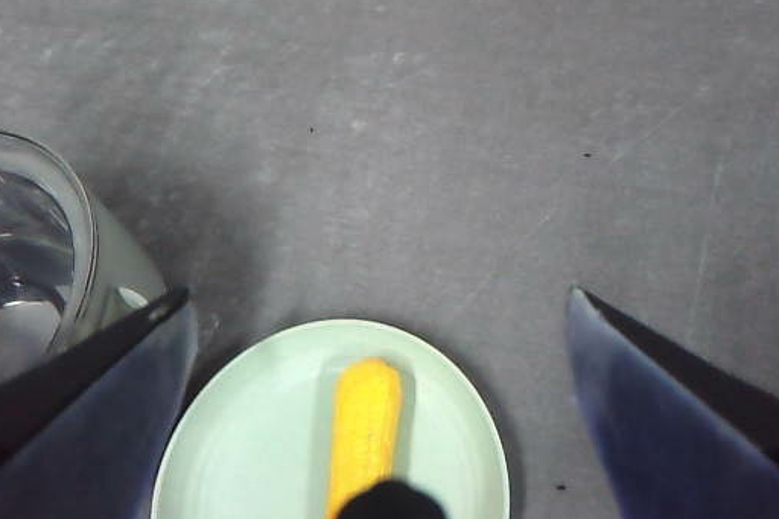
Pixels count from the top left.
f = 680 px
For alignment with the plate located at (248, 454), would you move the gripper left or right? left
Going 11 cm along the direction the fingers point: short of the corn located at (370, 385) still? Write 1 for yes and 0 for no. 1
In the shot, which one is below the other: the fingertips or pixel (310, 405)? pixel (310, 405)
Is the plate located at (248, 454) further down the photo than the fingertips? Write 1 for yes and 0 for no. 1
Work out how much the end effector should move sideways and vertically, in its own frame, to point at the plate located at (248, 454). 79 mm left; 236 mm down
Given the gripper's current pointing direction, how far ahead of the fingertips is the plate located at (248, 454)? 209 mm
